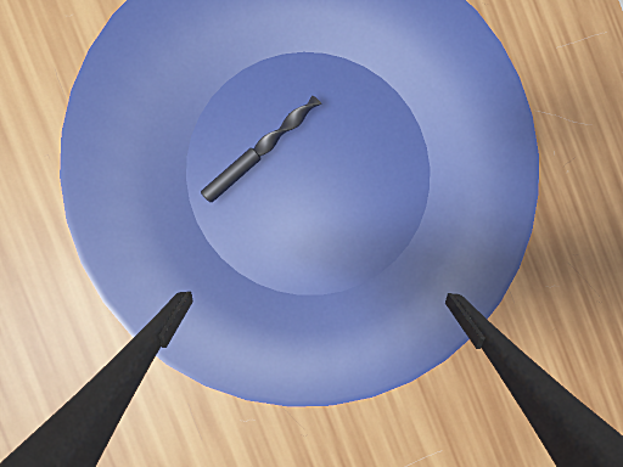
Say how far the plate @ x=316, y=209 is from point x=443, y=382.
12.5 cm.
how far point x=279, y=265 from point x=385, y=297
6.1 cm.
distance from camera to point x=41, y=382?
14.8 cm.
Report the depth value at the plate @ x=316, y=209.
15.7 cm.
What's the 3D distance point x=41, y=382 to point x=319, y=185?
18.0 cm.
